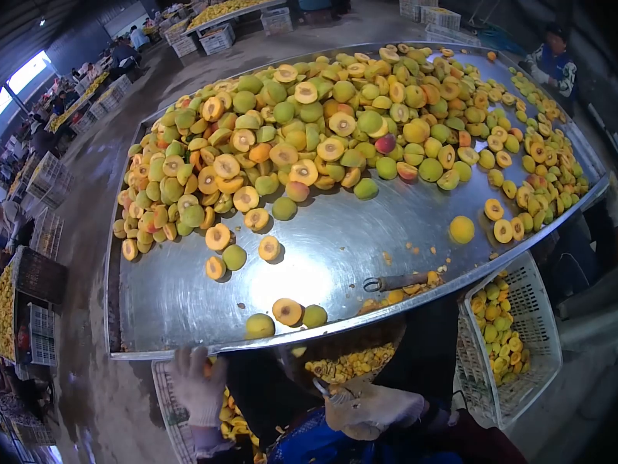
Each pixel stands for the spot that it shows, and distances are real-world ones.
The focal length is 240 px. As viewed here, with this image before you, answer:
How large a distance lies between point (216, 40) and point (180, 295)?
3.083m

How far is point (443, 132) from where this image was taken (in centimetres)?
58.0

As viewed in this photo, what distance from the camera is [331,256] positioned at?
1.777 feet

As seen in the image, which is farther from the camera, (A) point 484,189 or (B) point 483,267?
(A) point 484,189

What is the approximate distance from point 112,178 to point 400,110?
239.1 cm

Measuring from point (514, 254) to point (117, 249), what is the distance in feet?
3.965

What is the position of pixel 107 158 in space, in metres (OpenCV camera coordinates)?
(-2.130, -0.789, 1.756)

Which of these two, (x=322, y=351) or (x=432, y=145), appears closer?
(x=432, y=145)

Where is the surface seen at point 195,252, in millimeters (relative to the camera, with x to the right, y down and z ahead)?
(-312, 58, 600)

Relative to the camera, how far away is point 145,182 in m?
0.602

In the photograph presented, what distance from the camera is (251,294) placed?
1.744 ft

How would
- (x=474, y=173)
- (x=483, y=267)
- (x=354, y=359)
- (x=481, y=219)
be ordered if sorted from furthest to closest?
(x=354, y=359)
(x=474, y=173)
(x=481, y=219)
(x=483, y=267)

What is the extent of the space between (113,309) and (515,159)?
1.433m

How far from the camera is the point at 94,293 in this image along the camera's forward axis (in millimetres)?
1086

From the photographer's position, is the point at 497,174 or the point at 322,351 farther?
the point at 322,351

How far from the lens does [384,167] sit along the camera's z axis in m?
0.580

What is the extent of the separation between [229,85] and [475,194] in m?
0.840

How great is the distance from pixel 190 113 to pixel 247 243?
38.7cm

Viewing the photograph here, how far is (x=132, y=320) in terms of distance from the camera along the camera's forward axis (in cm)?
54.2

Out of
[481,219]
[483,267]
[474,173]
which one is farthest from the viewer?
[474,173]

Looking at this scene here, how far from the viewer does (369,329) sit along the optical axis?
2.365ft

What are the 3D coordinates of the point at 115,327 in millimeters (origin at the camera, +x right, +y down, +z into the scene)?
(-606, 310, 519)

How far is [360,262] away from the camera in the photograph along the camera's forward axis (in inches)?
20.77
